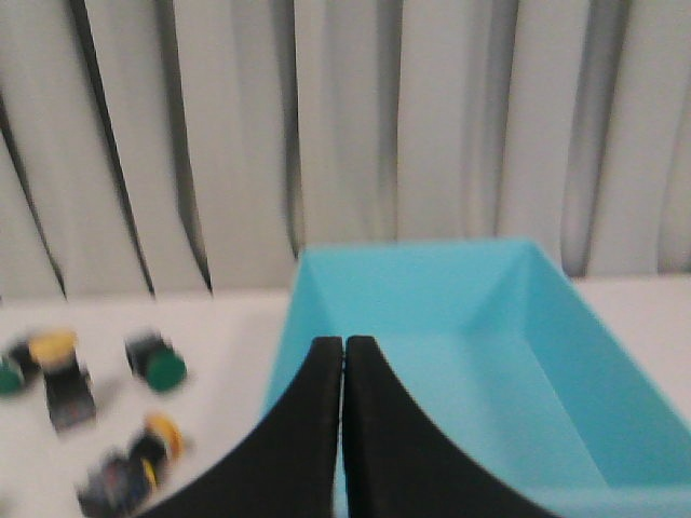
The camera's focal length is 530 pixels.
| farther item, the surface at (348,359) vs the surface at (58,376) | the surface at (58,376) |
| the surface at (129,502)/the surface at (568,287) closer to camera | the surface at (129,502) |
| straight-line distance the surface at (129,502) to the surface at (65,477) | 8.6 cm |
| distance the surface at (107,418) to the surface at (58,376) | 6.3 cm |
| the surface at (18,50)/the surface at (65,477) farther from lens | the surface at (18,50) |
| the surface at (348,359) distance from the surface at (568,287) | 39.3 cm |
| depth at the surface at (107,418) | 49.7 cm |
